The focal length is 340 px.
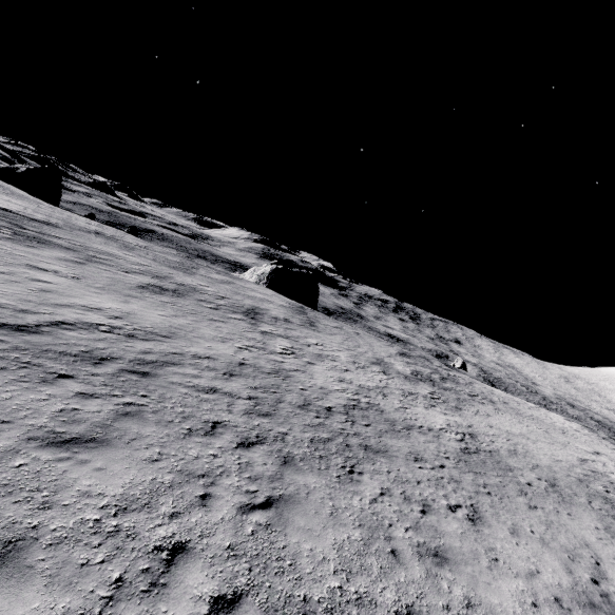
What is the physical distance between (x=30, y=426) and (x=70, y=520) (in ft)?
8.26

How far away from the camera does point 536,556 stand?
30.8ft

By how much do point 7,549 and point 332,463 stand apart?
23.8 ft

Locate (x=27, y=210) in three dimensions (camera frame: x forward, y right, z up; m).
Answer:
(33.41, -28.55, 9.85)

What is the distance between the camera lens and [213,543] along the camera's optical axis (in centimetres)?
567

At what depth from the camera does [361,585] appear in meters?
6.08

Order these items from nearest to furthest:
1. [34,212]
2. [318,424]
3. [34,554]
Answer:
[34,554] → [318,424] → [34,212]

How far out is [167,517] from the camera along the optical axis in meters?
5.79

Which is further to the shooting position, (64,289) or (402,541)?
(64,289)

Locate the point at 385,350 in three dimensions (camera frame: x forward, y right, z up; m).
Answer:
(36.41, 8.28, -4.65)

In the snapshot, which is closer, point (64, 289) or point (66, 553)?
point (66, 553)

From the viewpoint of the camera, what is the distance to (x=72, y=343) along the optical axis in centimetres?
1058

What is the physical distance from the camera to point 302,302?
185 ft

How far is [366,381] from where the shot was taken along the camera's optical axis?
21155 millimetres

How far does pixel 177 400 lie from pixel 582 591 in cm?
1142

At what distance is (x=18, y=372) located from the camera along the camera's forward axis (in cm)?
799

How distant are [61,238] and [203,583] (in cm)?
3019

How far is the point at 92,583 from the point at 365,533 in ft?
17.2

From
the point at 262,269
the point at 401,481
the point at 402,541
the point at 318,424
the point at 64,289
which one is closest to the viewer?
the point at 402,541

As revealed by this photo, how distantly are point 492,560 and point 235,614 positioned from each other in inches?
267

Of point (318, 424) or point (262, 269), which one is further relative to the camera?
point (262, 269)

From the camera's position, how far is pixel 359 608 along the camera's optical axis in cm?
564

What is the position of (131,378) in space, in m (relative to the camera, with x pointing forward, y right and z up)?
(9.94, -5.24, -2.11)
